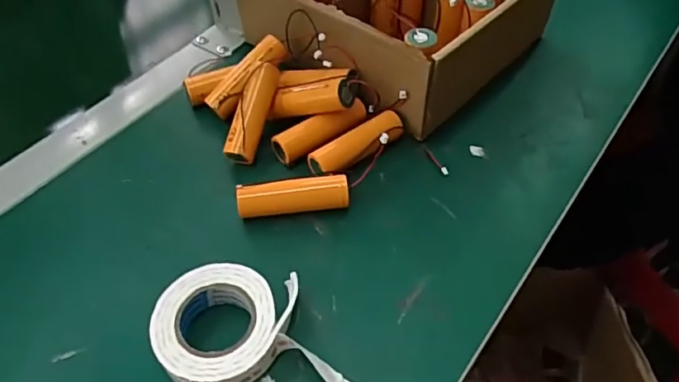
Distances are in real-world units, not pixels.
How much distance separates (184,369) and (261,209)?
0.110 metres

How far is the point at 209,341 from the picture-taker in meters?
0.316

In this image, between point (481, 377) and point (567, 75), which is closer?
point (567, 75)

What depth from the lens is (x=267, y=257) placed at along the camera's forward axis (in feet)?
1.123

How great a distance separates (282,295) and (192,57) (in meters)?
0.260

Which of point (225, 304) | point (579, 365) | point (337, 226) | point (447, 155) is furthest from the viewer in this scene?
point (579, 365)

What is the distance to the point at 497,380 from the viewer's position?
2.816 feet

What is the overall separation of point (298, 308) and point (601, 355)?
621mm

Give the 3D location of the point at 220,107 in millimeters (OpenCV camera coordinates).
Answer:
(-88, -61, 406)

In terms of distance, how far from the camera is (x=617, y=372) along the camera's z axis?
74.3 centimetres

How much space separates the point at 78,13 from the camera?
32.88 inches

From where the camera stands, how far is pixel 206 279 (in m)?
0.311

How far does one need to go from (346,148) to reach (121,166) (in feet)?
0.540

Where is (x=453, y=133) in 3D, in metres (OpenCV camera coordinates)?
(0.084, -0.043, 0.410)

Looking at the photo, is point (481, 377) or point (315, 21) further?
point (481, 377)

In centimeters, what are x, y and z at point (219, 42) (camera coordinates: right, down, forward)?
(-10.6, -13.0, 48.6)

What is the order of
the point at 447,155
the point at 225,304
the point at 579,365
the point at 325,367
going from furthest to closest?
the point at 579,365 → the point at 447,155 → the point at 225,304 → the point at 325,367

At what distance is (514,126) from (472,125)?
0.030 metres

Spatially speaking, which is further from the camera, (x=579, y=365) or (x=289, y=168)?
(x=579, y=365)

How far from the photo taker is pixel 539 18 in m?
0.464

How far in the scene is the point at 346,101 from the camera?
381 millimetres

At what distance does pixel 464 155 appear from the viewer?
0.397 metres

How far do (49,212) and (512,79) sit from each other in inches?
14.18
